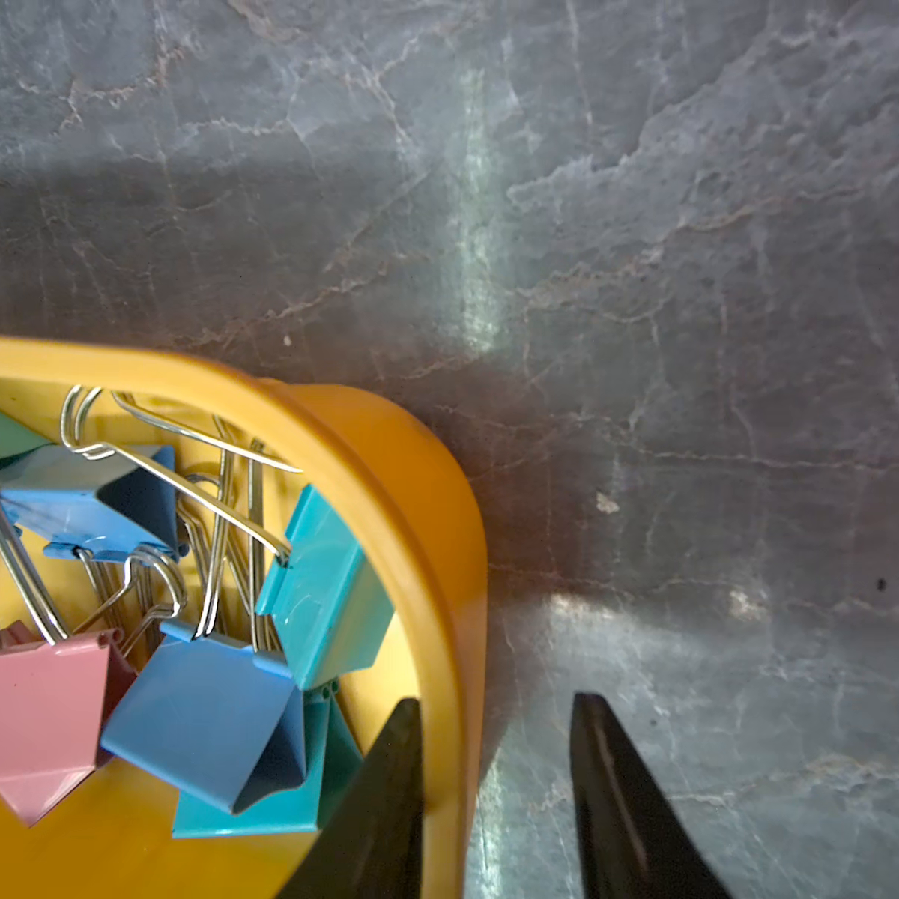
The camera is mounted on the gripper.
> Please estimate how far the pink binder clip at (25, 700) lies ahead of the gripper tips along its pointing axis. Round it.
3 cm.
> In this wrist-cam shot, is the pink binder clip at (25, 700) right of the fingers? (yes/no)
No.
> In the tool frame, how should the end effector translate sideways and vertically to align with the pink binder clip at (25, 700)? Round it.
Left: 13 cm; down: 3 cm.
